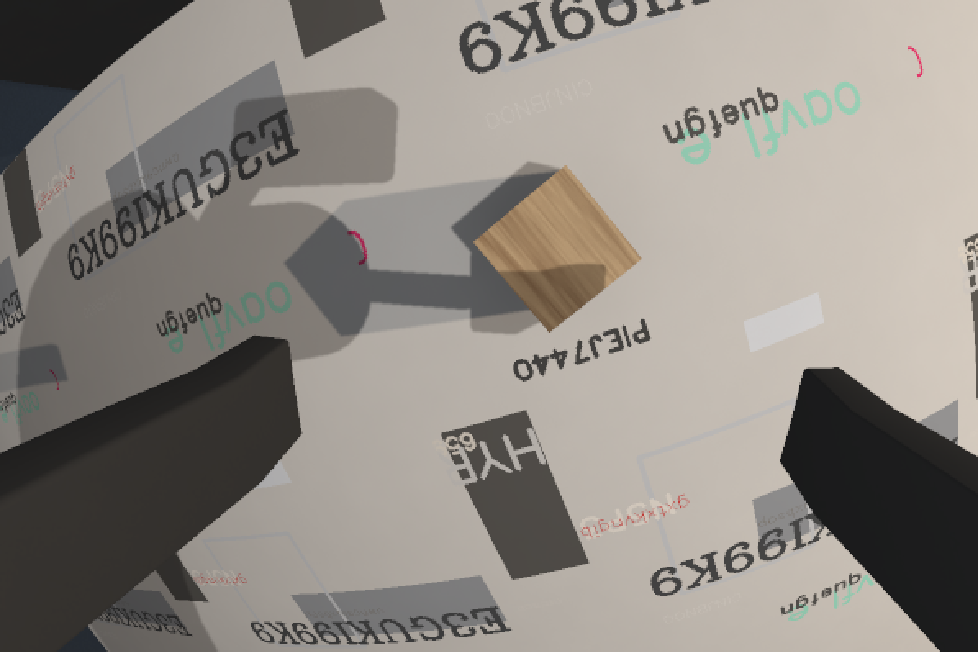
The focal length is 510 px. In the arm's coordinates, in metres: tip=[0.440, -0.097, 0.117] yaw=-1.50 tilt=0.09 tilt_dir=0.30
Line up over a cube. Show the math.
Cube: pixel (557, 249)
Where the gripper would land: (555, 295)
Error right in the image ≈ -0.001 m
Error up in the image ≈ 0.018 m
Image right, in the arm's axes = (cos(yaw), sin(yaw)) = (cos(-1.50), sin(-1.50)) = (0.071, -0.997)
Image up, in the arm's axes = (-sin(yaw), cos(yaw)) = (0.997, 0.071)
Move = error right × image right + error up × image up = -0.001 × (0.071, -0.997) + 0.018 × (0.997, 0.071) = (0.018, 0.002) m
Target = tip + move = (0.440, -0.097) + (0.018, 0.002) = (0.458, -0.095) m
Length of the move = √(0.018² + 0.002²) = 0.018 m
Already lined up (within 0.02 m)? 0.018 < 0.02, so yes
